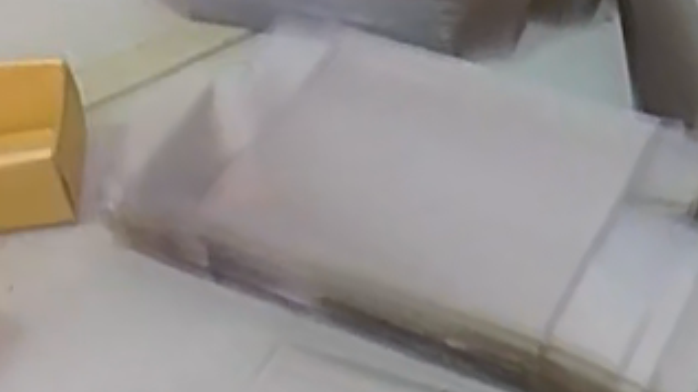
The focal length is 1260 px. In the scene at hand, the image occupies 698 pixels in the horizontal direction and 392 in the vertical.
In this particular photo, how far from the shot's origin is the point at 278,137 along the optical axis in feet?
1.34

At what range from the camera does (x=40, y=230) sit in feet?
1.46

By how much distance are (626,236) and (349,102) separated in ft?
0.35

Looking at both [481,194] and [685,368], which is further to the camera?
[481,194]

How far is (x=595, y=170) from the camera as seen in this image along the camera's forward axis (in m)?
0.38

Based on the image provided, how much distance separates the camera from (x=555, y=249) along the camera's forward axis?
1.174 feet

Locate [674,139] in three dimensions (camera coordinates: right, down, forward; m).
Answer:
(0.100, -0.017, 0.379)

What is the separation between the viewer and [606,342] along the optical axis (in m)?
0.34

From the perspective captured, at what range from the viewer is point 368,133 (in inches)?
15.98

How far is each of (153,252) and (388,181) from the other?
0.09 meters

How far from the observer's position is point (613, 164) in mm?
375

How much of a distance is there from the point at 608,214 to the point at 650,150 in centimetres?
2.7

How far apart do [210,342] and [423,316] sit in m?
0.08

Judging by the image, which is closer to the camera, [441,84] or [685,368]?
[685,368]

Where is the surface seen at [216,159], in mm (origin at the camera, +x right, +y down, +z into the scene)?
(-42, -12, 411)

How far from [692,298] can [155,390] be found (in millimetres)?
162

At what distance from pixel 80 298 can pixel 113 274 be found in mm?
14

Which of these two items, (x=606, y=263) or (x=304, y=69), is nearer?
(x=606, y=263)

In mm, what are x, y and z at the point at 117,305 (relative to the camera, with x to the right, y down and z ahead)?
(-75, 36, 418)

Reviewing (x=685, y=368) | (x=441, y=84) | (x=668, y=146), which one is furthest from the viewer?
(x=441, y=84)

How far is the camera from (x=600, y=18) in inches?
19.93

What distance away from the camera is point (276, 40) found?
0.44 meters

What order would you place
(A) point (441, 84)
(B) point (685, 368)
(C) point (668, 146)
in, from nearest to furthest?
(B) point (685, 368), (C) point (668, 146), (A) point (441, 84)
